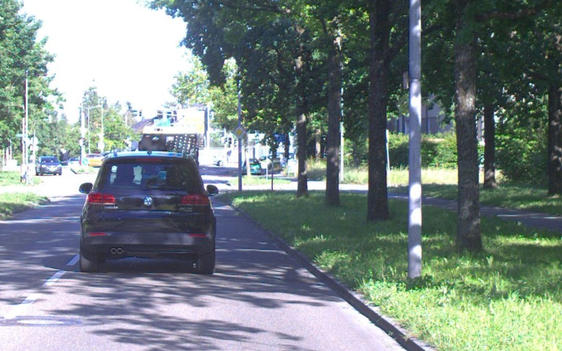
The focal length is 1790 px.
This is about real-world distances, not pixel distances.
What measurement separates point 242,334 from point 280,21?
120ft

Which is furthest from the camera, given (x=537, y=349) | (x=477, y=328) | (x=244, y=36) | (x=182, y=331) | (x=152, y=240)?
(x=244, y=36)

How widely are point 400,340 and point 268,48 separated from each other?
45703 millimetres

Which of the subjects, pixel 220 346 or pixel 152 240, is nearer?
pixel 220 346

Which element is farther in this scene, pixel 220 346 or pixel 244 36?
pixel 244 36

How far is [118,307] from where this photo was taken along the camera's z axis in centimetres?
1940

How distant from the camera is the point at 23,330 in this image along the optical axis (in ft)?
54.2

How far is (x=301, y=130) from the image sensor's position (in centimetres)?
6465

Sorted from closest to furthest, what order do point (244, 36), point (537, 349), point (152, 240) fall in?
point (537, 349), point (152, 240), point (244, 36)

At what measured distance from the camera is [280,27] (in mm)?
53042

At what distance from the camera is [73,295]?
2098 cm

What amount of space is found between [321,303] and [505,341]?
6594 mm

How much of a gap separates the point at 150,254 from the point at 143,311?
4201 millimetres

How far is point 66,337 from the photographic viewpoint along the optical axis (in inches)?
626

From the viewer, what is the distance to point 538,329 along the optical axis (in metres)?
14.9

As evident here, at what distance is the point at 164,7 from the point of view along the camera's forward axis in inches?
2073

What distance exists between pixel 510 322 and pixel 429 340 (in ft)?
4.62

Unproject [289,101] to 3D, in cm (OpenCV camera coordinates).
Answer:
(30, -259, 6384)

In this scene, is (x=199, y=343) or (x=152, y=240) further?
(x=152, y=240)

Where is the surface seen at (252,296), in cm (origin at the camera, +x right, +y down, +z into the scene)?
(-35, 145, 2160)

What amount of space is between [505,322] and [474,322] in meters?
0.94

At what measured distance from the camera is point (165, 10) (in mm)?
52669

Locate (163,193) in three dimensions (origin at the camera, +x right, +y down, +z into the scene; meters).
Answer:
(-1.52, 0.22, 23.20)
